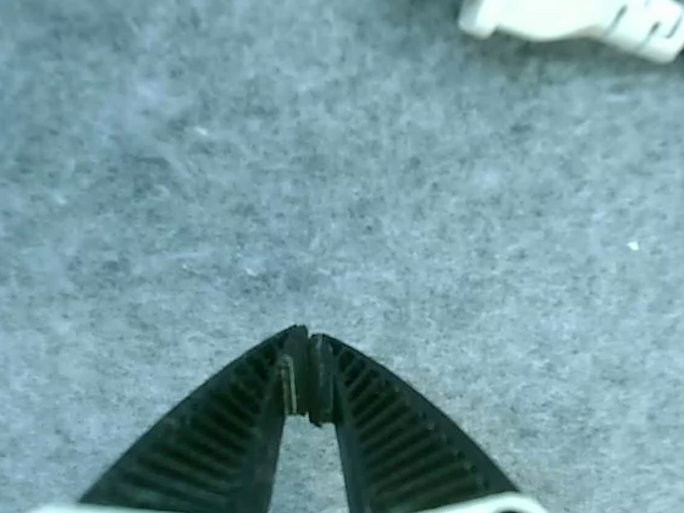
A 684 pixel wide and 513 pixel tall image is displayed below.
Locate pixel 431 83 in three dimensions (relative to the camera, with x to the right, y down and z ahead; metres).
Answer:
(0.017, -0.033, 0.105)

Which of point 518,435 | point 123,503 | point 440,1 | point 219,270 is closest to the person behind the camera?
point 123,503

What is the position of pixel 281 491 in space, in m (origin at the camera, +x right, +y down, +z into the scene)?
(-0.017, 0.066, 0.157)

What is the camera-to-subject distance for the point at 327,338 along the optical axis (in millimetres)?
126

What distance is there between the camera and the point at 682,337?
130 mm

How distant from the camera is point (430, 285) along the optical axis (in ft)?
0.412

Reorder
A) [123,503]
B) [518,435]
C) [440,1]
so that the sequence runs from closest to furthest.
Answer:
[123,503], [440,1], [518,435]

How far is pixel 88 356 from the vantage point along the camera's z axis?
13.8cm

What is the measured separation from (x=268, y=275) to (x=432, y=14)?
0.064m

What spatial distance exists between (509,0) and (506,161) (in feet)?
0.110

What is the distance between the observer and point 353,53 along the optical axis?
0.337 ft

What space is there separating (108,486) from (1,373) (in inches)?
3.15

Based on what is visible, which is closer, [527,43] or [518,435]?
[527,43]

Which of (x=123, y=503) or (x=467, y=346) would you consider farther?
(x=467, y=346)

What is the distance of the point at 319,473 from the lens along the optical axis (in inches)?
6.05

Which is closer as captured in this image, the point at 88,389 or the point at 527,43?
the point at 527,43

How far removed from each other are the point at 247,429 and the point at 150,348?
53 millimetres

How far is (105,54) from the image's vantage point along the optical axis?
104 millimetres

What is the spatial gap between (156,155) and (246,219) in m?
0.022

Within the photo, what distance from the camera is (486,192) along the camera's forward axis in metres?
0.115

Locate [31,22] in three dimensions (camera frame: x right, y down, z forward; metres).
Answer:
(-0.057, -0.043, 0.102)

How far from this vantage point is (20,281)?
128mm

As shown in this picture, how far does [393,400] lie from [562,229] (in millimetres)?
53
